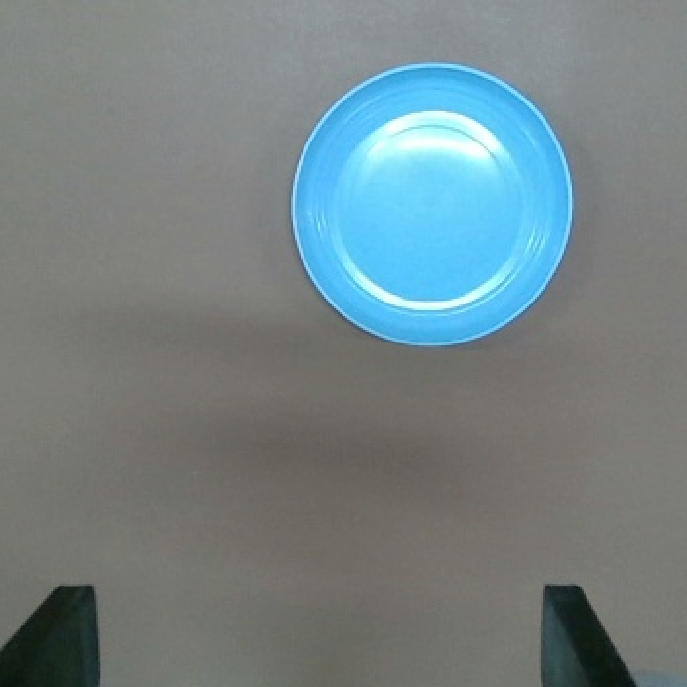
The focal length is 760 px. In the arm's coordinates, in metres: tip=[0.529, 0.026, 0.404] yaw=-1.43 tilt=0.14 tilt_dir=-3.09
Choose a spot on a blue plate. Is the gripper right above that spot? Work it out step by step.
Blue plate: at (430, 207)
Where the gripper would land: (361, 277)
Gap right in the image ~ 0.050 m
Gap up in the image ~ 0.049 m
Image right, in the arm's axes = (cos(yaw), sin(yaw)) = (cos(-1.43), sin(-1.43)) = (0.140, -0.990)
Image up, in the arm's axes = (-sin(yaw), cos(yaw)) = (0.990, 0.140)
Move = gap right * image right + gap up * image up = 0.050 * (0.140, -0.990) + 0.049 * (0.990, 0.140) = (0.056, -0.043) m
Target = tip + move = (0.529, 0.026) + (0.056, -0.043) = (0.585, -0.017) m
Length of the move = sqrt(0.056**2 + (-0.043)**2) = 0.071 m
Lined up (within 0.02 m)? 0.071 >= 0.02, so no
